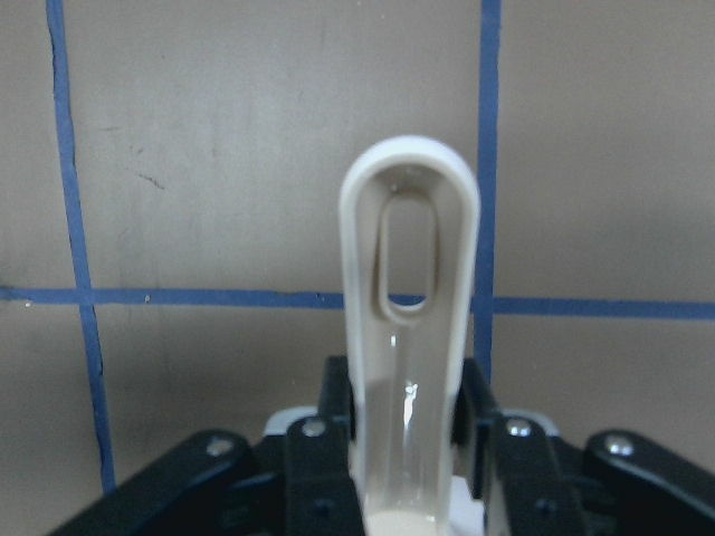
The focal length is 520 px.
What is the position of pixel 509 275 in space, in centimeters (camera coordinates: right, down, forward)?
(7.7, 0.5, 27.1)

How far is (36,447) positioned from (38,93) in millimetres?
223

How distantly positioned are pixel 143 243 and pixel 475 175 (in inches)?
7.54

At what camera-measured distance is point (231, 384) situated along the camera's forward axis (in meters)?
0.31

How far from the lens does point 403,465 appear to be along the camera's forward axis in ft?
0.50

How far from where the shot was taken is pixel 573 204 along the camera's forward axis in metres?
0.26

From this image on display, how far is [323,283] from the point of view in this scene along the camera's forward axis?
11.33 inches

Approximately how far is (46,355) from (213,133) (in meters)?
0.18

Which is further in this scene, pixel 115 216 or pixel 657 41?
pixel 115 216

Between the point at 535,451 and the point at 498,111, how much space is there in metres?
0.20

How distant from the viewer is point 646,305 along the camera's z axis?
0.862ft

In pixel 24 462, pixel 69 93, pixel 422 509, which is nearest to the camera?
pixel 422 509

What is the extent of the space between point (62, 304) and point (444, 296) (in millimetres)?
272

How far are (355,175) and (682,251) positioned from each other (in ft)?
0.69

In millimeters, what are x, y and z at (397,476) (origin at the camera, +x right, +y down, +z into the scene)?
(10, 63, 154)

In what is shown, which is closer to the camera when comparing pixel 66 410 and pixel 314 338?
pixel 314 338

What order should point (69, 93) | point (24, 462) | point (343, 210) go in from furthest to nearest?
point (24, 462) > point (69, 93) > point (343, 210)

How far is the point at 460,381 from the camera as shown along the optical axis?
13.7 centimetres

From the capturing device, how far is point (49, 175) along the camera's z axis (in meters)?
0.30

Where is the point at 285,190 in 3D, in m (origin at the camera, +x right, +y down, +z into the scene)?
(-0.042, -0.042, 0.283)

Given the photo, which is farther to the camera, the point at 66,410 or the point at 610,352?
the point at 66,410

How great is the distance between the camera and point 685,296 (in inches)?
10.22

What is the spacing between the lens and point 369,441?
0.15 metres
